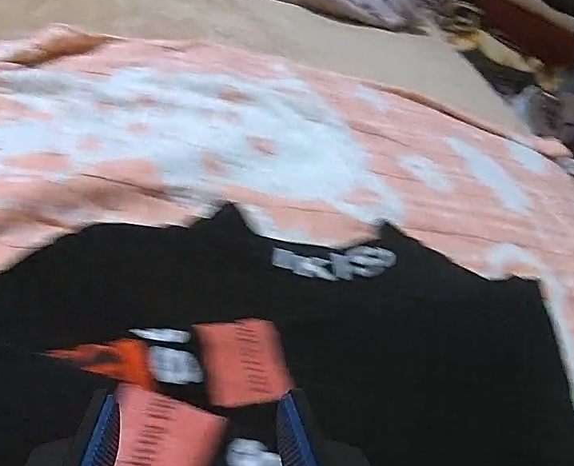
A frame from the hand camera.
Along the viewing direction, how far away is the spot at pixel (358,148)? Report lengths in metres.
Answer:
0.483 m
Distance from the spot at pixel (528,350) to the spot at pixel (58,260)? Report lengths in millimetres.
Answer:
314 mm
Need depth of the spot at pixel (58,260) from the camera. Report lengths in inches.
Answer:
9.0 in
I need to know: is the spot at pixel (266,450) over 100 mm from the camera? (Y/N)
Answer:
Y
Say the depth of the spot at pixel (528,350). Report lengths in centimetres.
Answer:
32.1 cm
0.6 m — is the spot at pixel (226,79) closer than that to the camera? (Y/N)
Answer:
Y
